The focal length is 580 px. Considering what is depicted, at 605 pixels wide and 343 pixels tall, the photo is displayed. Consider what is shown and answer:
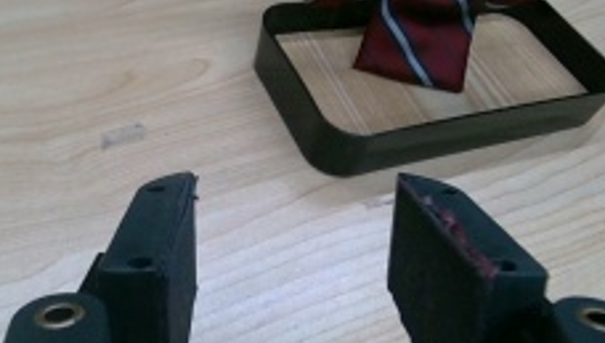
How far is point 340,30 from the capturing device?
0.344m

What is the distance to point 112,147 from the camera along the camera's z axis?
259mm

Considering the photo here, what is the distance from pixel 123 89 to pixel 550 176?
9.09 inches

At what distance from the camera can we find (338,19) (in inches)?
13.35

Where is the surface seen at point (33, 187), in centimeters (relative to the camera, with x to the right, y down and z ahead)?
(-11.5, 0.7, 23.4)

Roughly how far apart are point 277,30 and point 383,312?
0.164 m

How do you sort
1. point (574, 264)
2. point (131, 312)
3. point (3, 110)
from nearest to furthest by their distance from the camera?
1. point (131, 312)
2. point (3, 110)
3. point (574, 264)

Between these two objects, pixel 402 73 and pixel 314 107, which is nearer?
pixel 314 107

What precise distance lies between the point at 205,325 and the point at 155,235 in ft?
0.484

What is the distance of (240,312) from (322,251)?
4.9cm

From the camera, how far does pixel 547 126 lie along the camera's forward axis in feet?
1.112

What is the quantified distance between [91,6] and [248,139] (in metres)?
0.124

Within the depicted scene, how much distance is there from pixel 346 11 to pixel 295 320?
0.186 m

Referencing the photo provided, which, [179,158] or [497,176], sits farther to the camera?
[497,176]

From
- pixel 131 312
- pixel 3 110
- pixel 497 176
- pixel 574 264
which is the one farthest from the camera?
pixel 497 176

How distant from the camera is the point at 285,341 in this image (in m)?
0.224

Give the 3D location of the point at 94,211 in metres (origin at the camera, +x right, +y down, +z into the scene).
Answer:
(-0.089, 0.017, 0.236)

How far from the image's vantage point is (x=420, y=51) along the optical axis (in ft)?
1.049

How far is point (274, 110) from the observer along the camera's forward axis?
30.3cm

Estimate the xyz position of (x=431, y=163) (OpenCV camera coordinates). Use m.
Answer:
(0.065, -0.004, 0.308)

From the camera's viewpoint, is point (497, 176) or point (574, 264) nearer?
point (574, 264)

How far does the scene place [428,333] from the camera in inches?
3.60

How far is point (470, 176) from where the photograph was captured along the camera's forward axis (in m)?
0.310
